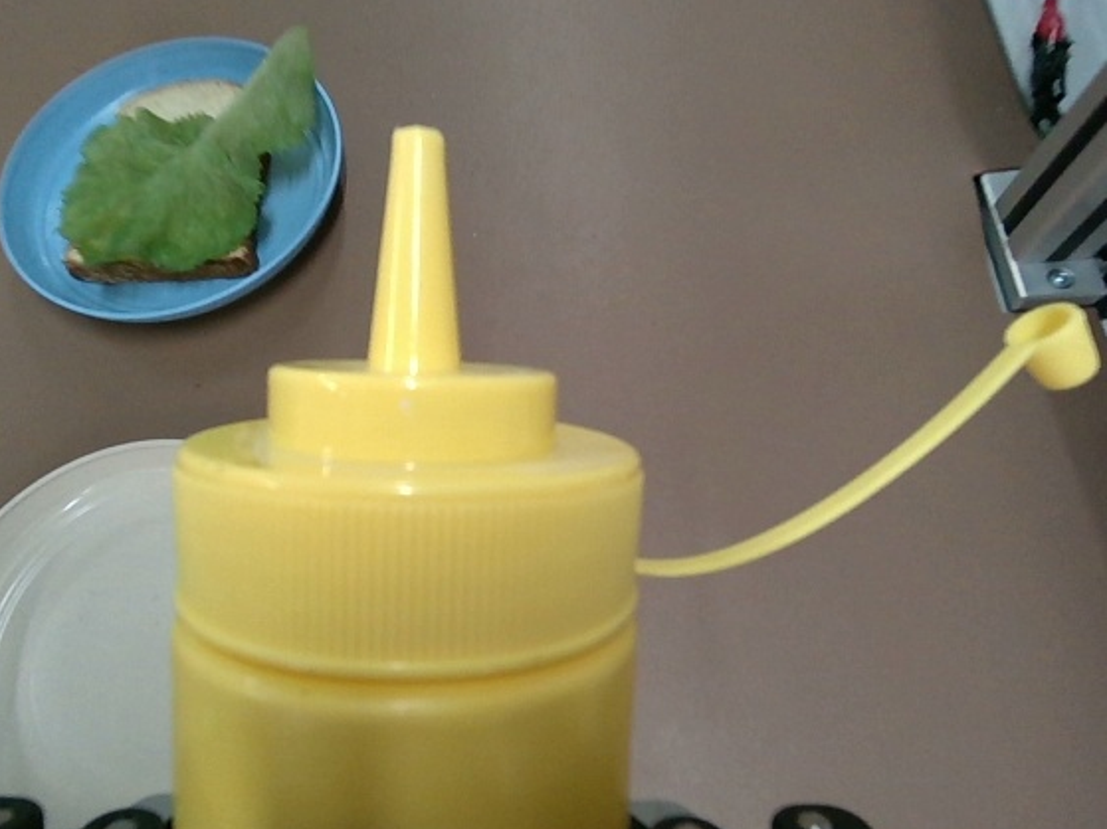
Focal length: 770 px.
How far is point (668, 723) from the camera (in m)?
0.324
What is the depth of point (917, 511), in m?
0.348
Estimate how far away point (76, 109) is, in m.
0.455
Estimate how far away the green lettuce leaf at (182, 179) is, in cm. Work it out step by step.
Actual size ≈ 15.0 cm
Edges: (68, 238), (314, 113)
Size in pixels = √((314 − 68)² + (238 − 113)²) = 276 px
Depth = focal length × actual size ÷ size in pixels = 770 × 15.0 ÷ 276 = 41.8 cm
